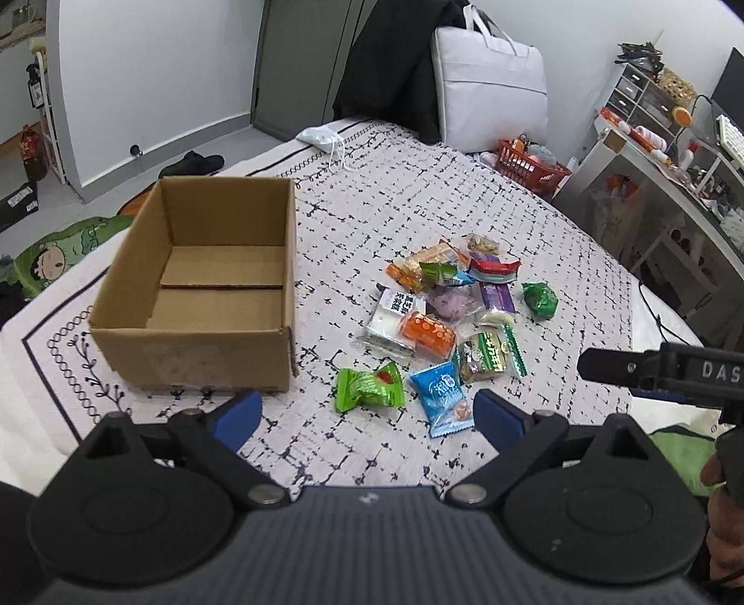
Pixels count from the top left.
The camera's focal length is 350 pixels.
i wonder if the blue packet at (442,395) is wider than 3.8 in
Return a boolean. false
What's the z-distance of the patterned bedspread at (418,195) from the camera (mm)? The patterned bedspread at (418,195) sits about 545 mm away.
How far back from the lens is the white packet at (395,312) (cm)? Roughly 35.8 cm from the viewpoint.
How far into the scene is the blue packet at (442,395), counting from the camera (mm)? 306 mm from the camera.
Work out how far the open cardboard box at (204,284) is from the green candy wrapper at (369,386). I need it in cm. ~21.5 cm
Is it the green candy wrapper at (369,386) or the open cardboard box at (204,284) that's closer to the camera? Pretty sure it's the green candy wrapper.
